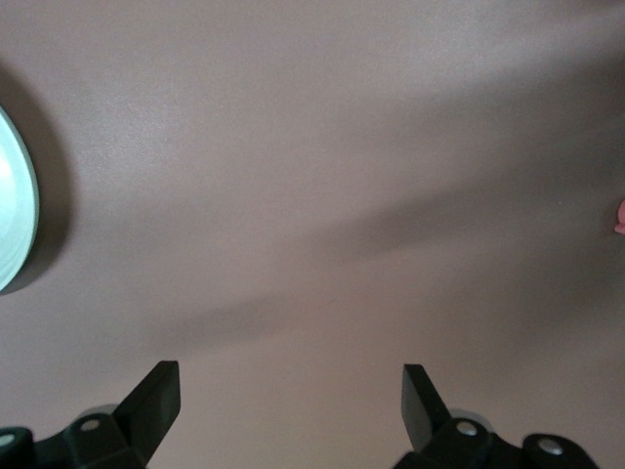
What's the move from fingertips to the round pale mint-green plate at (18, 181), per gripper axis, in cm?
left by 20 centimeters; up by 9 centimeters; forward by 11 centimeters
